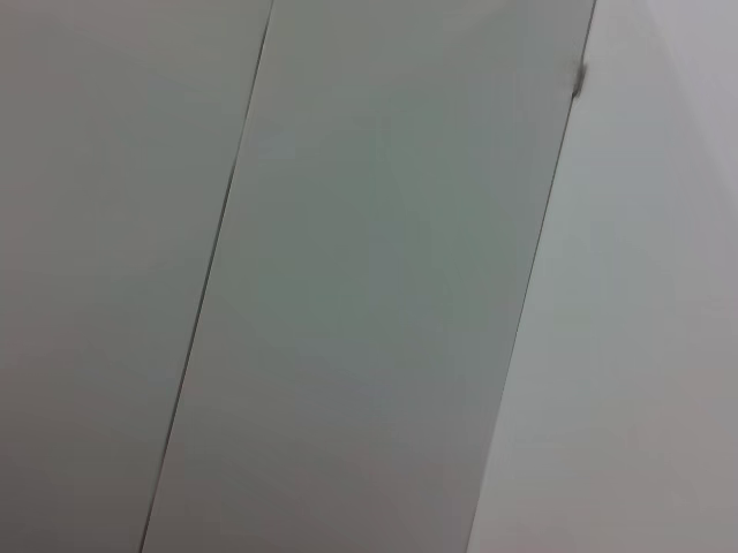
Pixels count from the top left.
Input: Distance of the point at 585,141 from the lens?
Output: Approx. 89.8 cm.
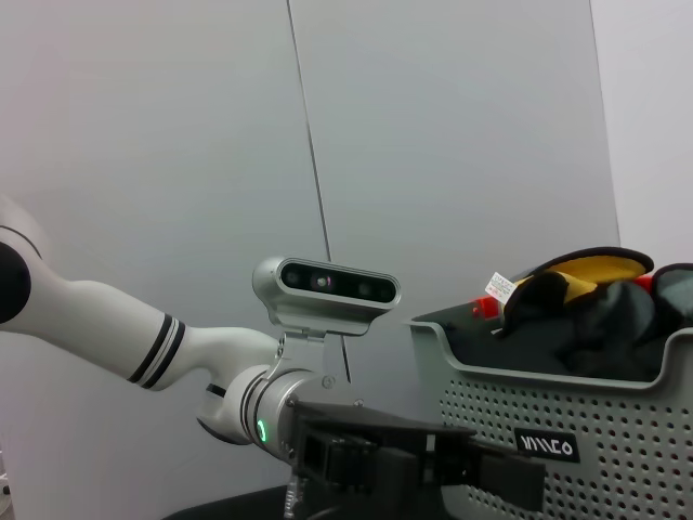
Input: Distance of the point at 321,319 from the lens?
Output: Approx. 44.7 cm.
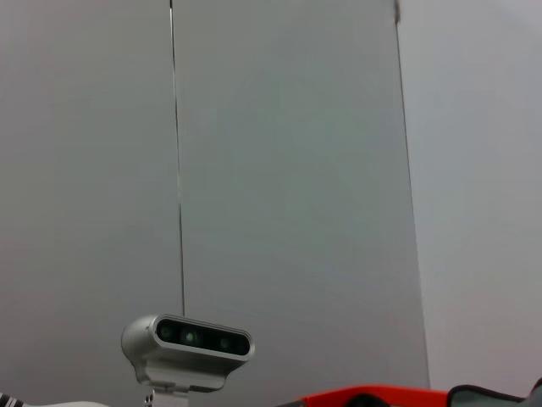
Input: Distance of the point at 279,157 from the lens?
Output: Approx. 81.4 cm.
